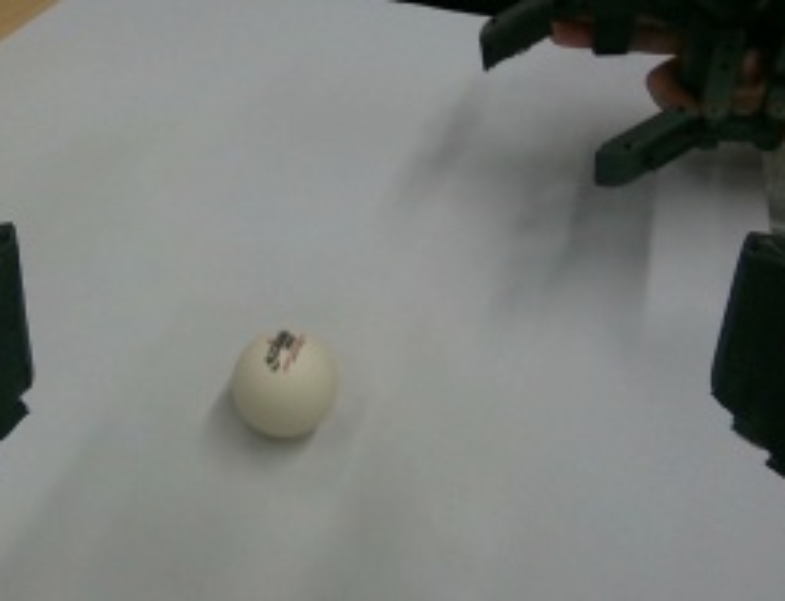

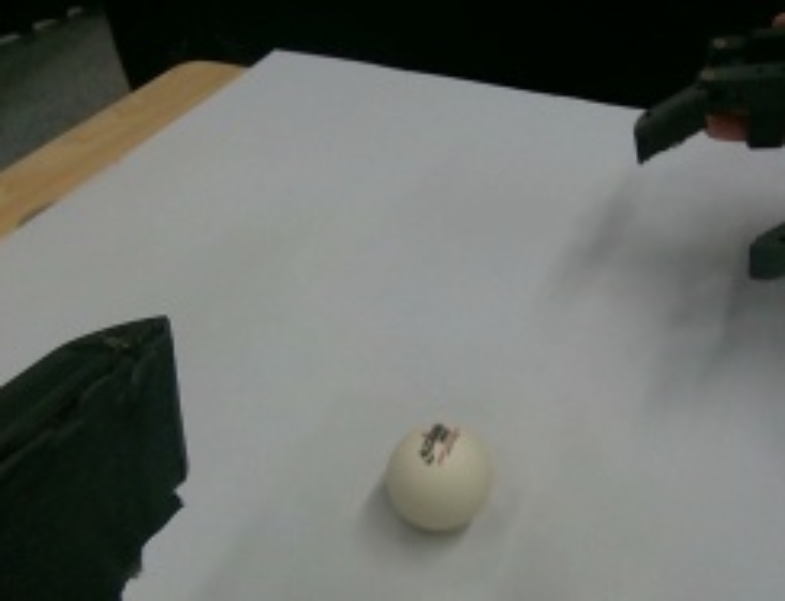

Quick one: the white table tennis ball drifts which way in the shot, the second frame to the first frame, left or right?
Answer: left
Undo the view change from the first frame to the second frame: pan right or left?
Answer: right
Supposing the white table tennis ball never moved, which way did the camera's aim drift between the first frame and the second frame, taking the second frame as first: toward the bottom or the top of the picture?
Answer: the bottom
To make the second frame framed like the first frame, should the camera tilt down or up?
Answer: down
